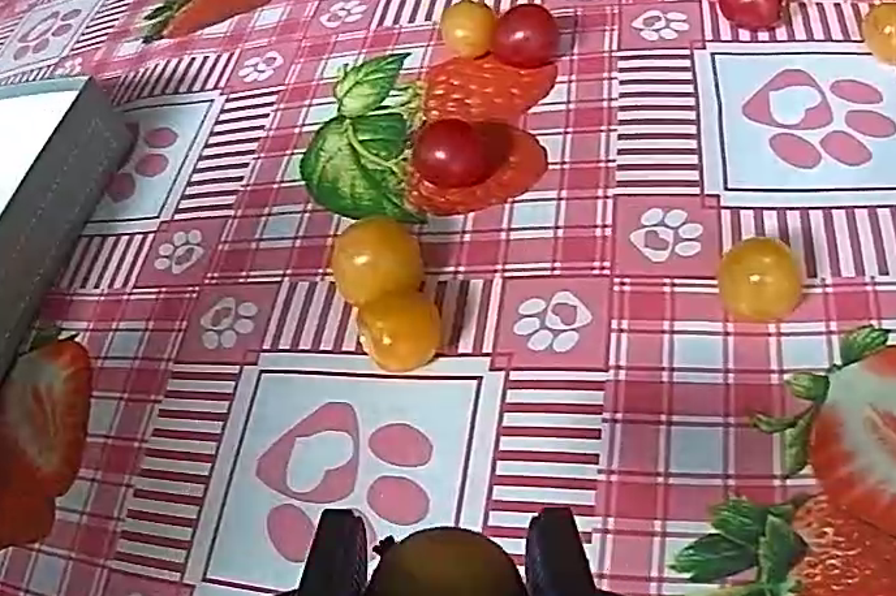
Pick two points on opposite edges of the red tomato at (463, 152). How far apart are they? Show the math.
Actual size ≈ 2.5 cm
Endpoints: (412, 152), (496, 152)
Apparent size = 496 − 412 = 84 px
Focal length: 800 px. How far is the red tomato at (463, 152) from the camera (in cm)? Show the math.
Distance from the camera = focal length × actual size / apparent size = 800 × 2.5 / 84 = 23.8 cm
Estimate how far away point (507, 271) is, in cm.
21.9
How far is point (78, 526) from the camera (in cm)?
21.3
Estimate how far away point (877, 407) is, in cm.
16.9
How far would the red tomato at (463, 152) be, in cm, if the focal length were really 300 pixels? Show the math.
Distance from the camera = focal length × actual size / apparent size = 300 × 2.5 / 84 = 8.9 cm
